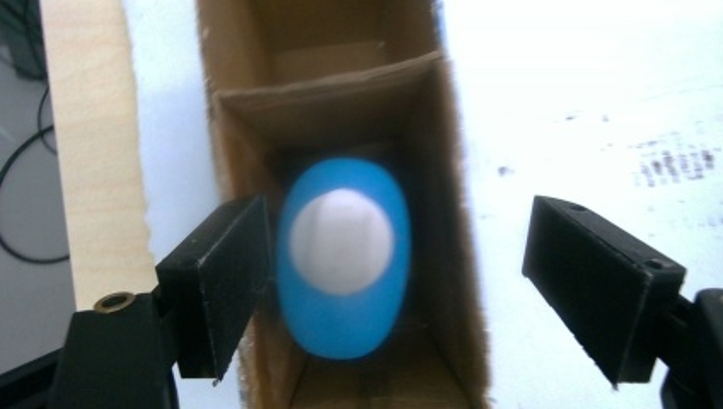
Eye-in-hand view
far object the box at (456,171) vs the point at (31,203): the point at (31,203)
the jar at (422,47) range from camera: not visible
